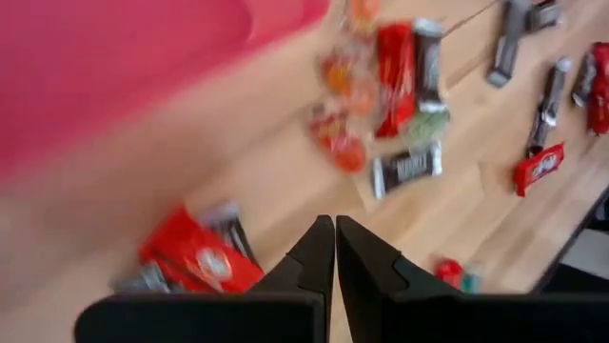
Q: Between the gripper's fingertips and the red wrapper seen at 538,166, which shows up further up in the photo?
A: the red wrapper seen at 538,166
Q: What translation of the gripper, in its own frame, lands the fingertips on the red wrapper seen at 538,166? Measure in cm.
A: 25.3 to the right; 5.5 down; 23.6 forward
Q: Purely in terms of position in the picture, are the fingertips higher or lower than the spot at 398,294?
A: higher
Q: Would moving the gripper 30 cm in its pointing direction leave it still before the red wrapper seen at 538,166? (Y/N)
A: N
